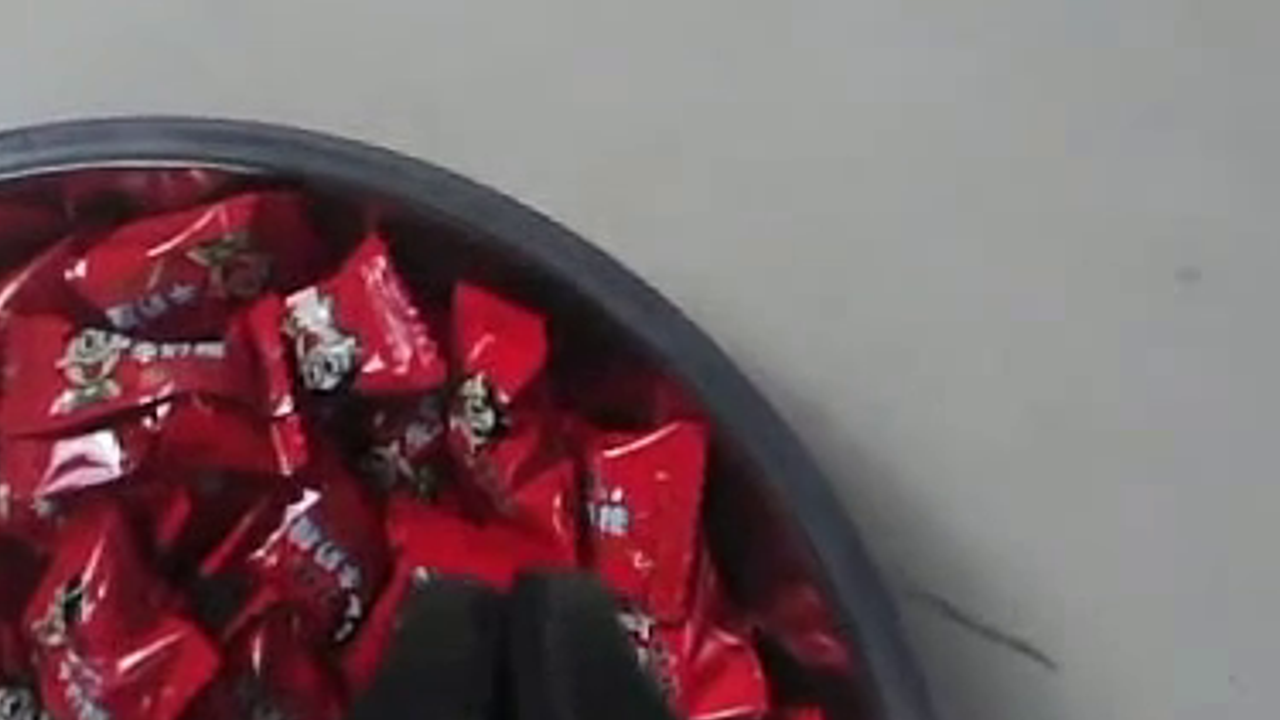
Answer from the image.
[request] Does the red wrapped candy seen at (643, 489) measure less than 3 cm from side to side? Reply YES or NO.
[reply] YES
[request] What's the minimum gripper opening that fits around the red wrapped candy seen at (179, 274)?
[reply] 2 cm
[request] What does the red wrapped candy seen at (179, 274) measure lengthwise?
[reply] 4 cm
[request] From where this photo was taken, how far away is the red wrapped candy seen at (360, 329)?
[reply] 26 cm
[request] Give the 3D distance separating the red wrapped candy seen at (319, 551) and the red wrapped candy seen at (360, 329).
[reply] 4 cm
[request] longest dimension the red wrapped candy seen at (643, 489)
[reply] 3 cm
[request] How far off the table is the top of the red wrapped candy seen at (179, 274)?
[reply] 4 cm
